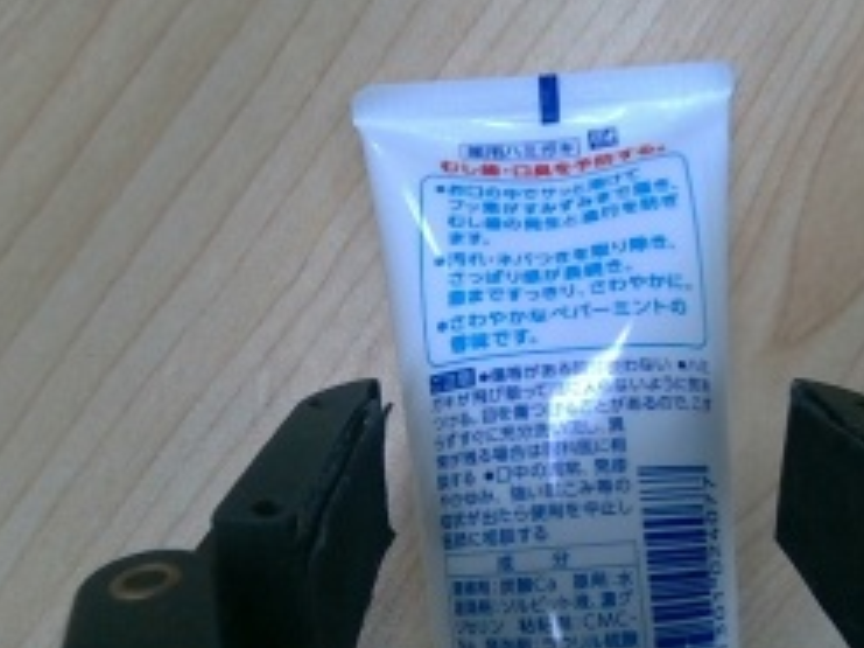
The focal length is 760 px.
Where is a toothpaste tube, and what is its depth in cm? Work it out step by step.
Location: (557, 302)
Endpoints: (410, 443), (728, 437)
Span in pixels = √((728 − 410)² + (443 − 437)²) = 318 px
Actual span ≈ 4.4 cm
Depth = focal length × actual span ÷ span in pixels = 760 × 4.4 ÷ 318 = 10.5 cm
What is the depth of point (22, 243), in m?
0.13
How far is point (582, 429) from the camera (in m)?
0.10
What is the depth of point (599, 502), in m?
0.10
